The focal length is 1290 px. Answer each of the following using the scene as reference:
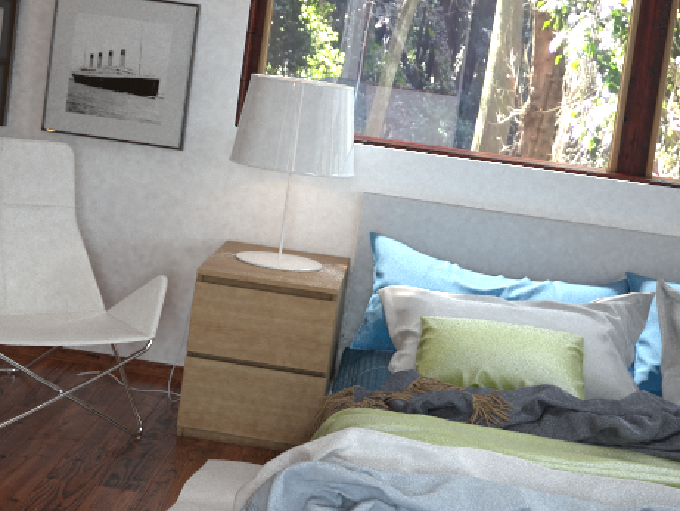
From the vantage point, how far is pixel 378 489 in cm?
256

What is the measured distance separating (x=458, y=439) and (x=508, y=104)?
1.82m

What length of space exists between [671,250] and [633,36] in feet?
2.41

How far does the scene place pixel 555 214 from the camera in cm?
438

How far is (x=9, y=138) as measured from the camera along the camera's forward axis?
13.3ft

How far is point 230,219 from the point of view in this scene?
446cm

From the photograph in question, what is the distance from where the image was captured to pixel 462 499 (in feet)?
8.50

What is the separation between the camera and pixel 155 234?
448 cm

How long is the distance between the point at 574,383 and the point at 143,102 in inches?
69.1

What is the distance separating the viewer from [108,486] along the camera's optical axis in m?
3.43

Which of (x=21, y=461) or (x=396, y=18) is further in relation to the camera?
(x=396, y=18)

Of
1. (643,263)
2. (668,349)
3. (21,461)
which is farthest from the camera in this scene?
(643,263)

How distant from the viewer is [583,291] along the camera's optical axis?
13.7 feet

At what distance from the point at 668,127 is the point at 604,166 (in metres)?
0.25

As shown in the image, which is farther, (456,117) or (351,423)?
(456,117)

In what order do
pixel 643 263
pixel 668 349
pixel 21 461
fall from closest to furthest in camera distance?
pixel 21 461
pixel 668 349
pixel 643 263

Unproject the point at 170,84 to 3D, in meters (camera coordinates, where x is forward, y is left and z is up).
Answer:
(4.36, 0.58, 0.59)

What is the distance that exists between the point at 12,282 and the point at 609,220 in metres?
1.97

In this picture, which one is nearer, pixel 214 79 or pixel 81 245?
pixel 81 245

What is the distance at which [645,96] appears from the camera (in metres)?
4.43

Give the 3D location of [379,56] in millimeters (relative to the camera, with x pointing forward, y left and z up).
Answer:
(4475, -139, 696)

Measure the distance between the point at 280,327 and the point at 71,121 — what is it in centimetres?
115

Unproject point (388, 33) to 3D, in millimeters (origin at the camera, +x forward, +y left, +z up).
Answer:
(4461, -170, 777)
